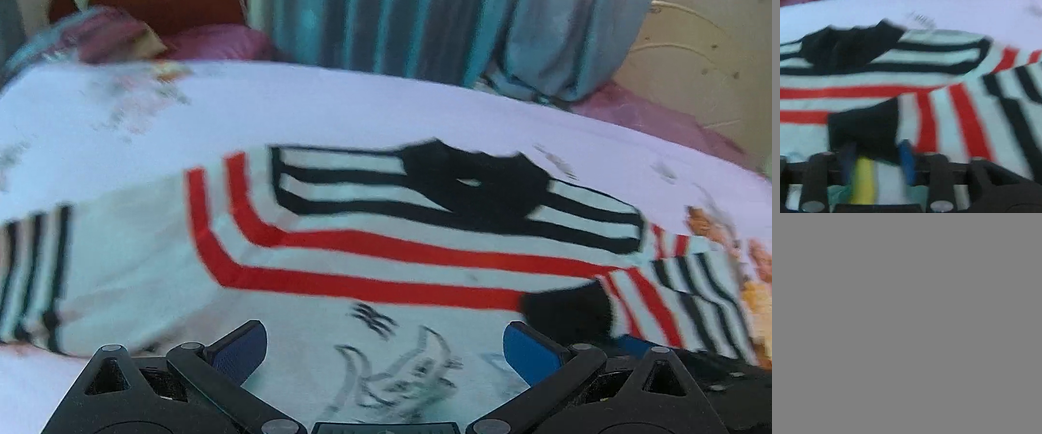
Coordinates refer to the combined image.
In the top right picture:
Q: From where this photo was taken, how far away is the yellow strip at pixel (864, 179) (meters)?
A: 0.160 m
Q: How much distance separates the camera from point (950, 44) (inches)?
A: 10.5 in
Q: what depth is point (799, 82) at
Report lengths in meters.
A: 0.241 m
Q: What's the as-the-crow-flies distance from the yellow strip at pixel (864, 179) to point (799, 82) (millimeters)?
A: 154 mm
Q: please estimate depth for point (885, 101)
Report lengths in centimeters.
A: 20.9 cm
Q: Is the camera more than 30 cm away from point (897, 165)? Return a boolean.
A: False
